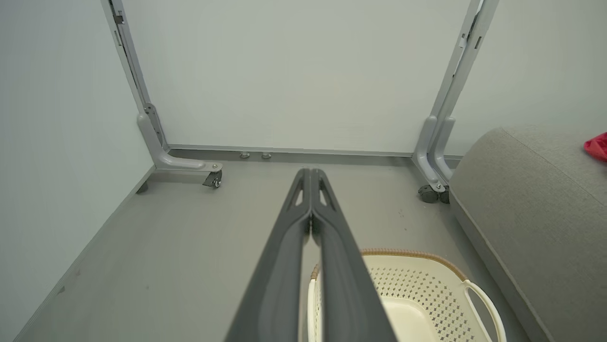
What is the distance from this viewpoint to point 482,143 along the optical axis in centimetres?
58.9

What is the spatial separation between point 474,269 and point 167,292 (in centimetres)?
76.7

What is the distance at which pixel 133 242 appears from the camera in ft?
1.997

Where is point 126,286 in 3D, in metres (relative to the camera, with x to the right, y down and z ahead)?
(-0.414, 0.286, 0.519)

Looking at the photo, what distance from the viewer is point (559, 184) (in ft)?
1.315

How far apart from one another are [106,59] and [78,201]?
32.8 centimetres

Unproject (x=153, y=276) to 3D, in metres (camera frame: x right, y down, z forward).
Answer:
(-0.362, 0.271, 0.544)

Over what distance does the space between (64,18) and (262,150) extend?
0.601 metres

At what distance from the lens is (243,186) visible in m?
0.804

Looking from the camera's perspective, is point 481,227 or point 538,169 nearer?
point 538,169

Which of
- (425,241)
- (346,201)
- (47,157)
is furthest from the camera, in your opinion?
(346,201)

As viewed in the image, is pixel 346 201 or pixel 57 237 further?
pixel 346 201

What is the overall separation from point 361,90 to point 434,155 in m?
0.386

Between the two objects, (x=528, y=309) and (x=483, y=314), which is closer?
(x=528, y=309)

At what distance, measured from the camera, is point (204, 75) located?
27.73 inches

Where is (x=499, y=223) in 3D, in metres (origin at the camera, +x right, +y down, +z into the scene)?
(0.432, 0.131, 0.498)

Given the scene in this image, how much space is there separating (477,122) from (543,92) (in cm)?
23.2

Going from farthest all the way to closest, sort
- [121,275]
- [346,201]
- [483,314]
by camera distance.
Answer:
[346,201] → [121,275] → [483,314]

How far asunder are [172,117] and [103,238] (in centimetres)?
41.3

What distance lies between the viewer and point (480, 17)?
0.634 meters

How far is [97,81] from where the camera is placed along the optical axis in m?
0.496

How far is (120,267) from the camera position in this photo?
1.818ft

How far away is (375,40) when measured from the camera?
2.182 ft
